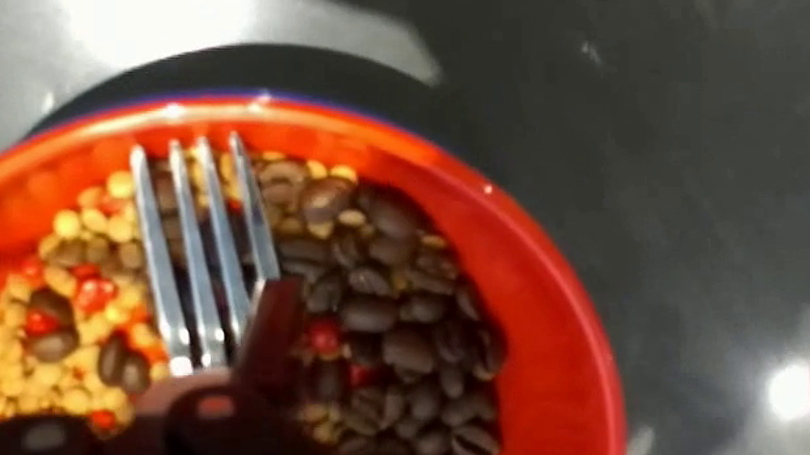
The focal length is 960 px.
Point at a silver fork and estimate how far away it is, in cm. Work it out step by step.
Location: (204, 334)
Endpoints: (145, 264), (271, 241)
Size in pixels = √((271 − 145)² + (264 − 241)²) = 128 px
Real size ≈ 2.5 cm
Depth = focal length × real size / size in pixels = 960 × 2.5 / 128 = 18.8 cm
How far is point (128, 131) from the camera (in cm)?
16.0
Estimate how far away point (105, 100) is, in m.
0.198
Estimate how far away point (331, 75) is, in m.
0.202
